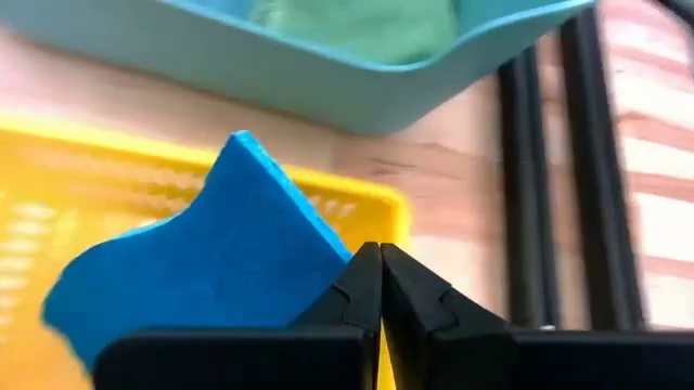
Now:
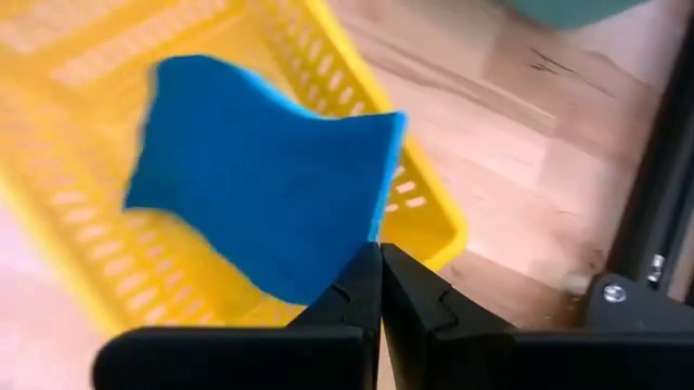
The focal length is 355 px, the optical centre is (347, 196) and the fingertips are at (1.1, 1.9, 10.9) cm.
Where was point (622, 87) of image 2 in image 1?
[464, 167]
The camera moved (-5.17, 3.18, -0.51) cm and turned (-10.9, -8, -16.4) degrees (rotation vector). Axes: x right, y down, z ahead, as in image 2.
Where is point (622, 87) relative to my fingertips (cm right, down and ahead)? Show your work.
Same point in image 1: (464, 167)
Lens distortion: small
With the camera's turn undone = (464, 167) rotated by (10.9, 8, 16.4) degrees = (539, 139)
Shift in x = 539 - 622 = -83 px
Pixels from centre = 539 - 347 = 192 px
Depth = (focal length × move right - pixels from centre × move ahead) / shift = (355 × (-5.17) - 192 × (-0.51)) / (-83) = (-1835.35 - (-97.92)) / (-83) = -1737.43 / (-83) = 20.9 cm
Right of the camera ≈ 16.4 cm
Down from the camera ≈ -6.6 cm
Offset = (right, down, depth) - fingertips = (16.4, -6.6, 20.9) - (1.1, 1.9, 10.9) = (15.3, -8.5, 10.0) cm
Between the fingers? no
